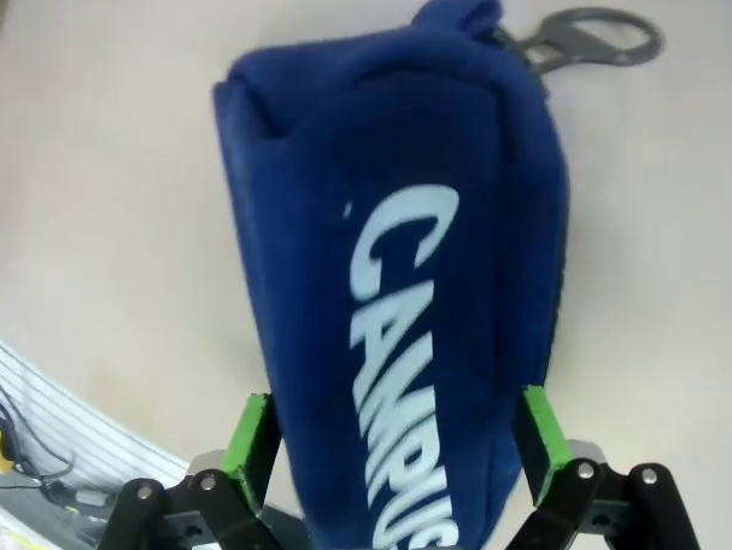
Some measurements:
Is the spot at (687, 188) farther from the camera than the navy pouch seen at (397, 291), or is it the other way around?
spot at (687, 188)
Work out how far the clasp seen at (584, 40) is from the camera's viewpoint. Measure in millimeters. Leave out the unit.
120
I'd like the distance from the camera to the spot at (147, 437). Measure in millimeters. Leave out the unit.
215
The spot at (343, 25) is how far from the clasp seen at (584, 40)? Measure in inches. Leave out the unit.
3.2
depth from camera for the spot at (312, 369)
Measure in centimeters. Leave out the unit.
9.3
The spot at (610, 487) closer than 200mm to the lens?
Yes
